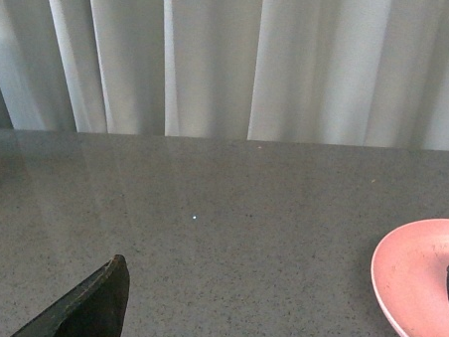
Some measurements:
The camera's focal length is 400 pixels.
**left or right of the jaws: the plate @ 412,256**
Right

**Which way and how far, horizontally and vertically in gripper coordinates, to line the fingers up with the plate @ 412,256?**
18.2cm right and 22.6cm down

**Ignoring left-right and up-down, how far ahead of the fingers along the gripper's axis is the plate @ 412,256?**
27.7cm

